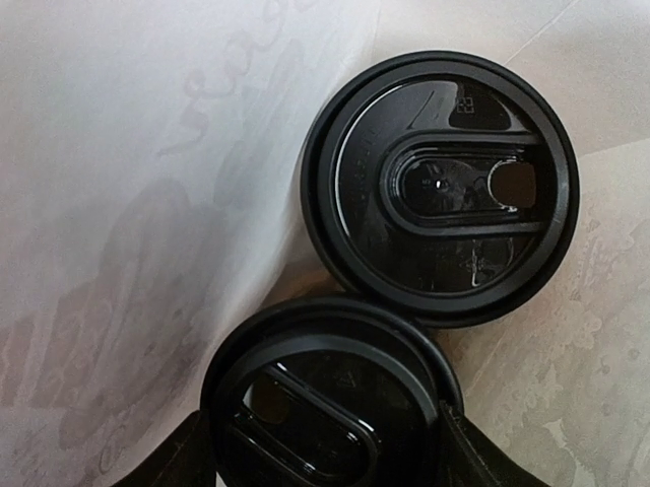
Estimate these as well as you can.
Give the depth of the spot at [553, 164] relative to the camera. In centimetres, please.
Its depth is about 8.6 centimetres.
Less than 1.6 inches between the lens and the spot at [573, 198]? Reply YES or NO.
NO.
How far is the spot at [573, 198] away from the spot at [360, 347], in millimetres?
roughly 78 millimetres
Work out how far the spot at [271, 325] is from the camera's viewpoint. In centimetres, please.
I'd estimate 9.5 centimetres.
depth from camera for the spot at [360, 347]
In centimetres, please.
Roughly 8.4 centimetres.
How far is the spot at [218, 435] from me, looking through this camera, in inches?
3.3 inches, roughly.
